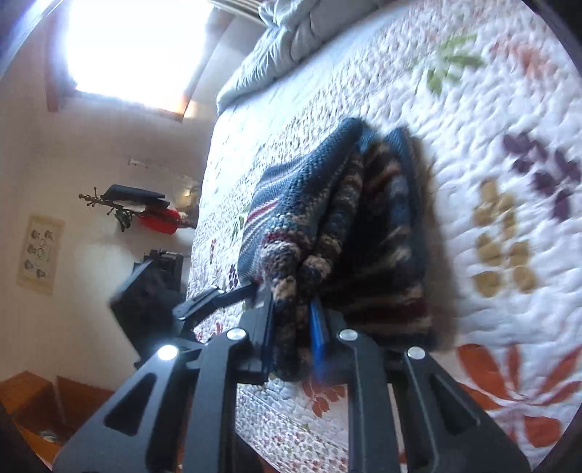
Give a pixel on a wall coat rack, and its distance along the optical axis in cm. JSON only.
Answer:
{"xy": [124, 207], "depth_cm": 183.3}

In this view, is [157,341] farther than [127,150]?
No

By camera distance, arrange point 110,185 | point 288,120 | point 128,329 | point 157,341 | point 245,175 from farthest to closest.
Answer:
point 110,185
point 245,175
point 288,120
point 157,341
point 128,329

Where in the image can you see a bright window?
(127, 47)

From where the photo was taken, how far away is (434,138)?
18.0 centimetres

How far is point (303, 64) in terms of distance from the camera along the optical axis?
1.791ft

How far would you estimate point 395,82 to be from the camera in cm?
22.9

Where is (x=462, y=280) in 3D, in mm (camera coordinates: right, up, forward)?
(124, -30, 127)

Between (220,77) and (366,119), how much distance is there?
1886 mm

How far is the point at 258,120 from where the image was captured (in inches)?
30.17

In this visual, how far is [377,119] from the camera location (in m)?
0.256

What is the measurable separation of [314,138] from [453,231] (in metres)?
0.324

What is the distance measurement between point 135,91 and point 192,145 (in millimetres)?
978

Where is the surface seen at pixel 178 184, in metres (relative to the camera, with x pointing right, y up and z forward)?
(-1.502, 0.711, 2.607)

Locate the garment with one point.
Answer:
(309,226)

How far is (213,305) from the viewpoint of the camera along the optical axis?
0.894 ft

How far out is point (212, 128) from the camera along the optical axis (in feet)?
6.760

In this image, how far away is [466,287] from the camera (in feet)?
0.399

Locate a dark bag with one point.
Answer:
(153, 291)

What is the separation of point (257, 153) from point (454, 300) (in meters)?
0.699

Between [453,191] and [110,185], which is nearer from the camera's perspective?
[453,191]

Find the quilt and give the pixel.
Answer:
(491, 109)
